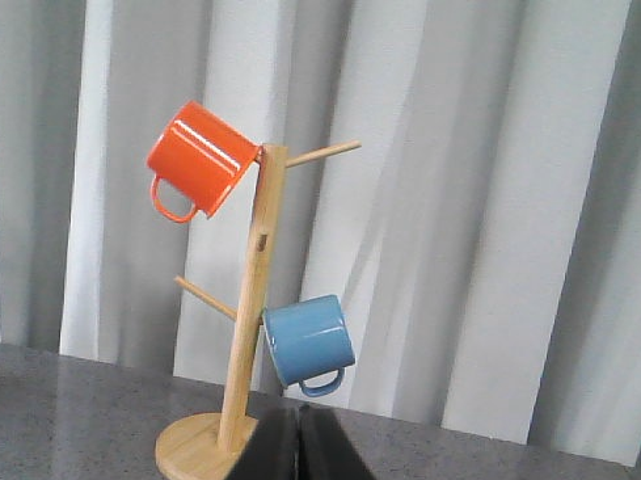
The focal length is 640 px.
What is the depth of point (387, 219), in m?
0.662
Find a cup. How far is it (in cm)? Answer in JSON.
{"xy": [308, 341], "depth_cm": 54.6}
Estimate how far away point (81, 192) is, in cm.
68.9
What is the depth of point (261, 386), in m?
0.756
